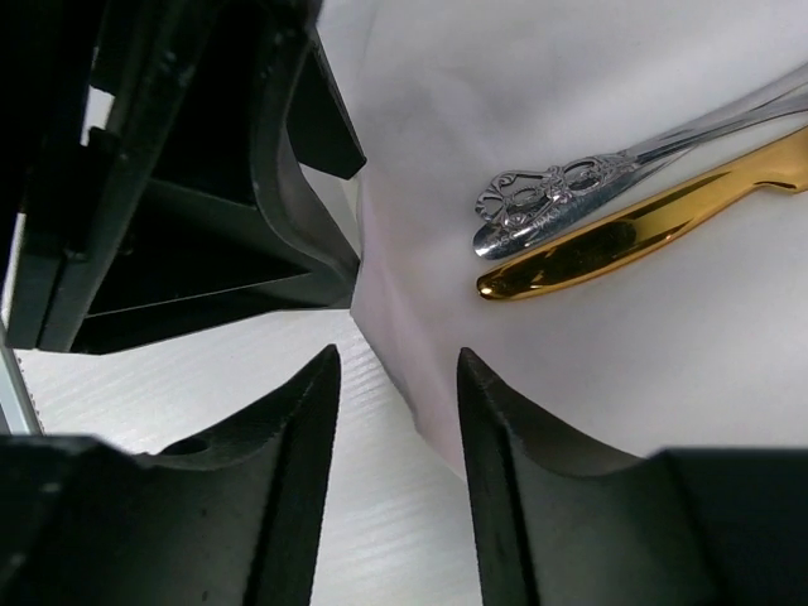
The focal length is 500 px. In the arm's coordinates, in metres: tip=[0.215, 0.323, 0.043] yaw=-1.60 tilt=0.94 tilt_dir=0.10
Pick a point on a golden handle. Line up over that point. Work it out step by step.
Golden handle: pixel (615, 240)
Spot straight below the gripper: (412, 356)
Error right in the picture: about 0.069 m
Error up in the picture: about 0.040 m
Picture right, in the arm's axes = (cos(yaw), sin(yaw)) = (cos(-1.60), sin(-1.60)) = (-0.029, -1.000)
Picture up, in the arm's axes = (-sin(yaw), cos(yaw)) = (1.000, -0.029)
Move = error right * picture right + error up * picture up = 0.069 * (-0.029, -1.000) + 0.040 * (1.000, -0.029) = (0.038, -0.070) m
Goal = tip + move = (0.215, 0.323) + (0.038, -0.070) = (0.253, 0.253) m
Distance to move = sqrt(0.038^2 + (-0.070)^2) = 0.080 m
Lined up before the move (within 0.02 m)? 0.080 >= 0.02, so no
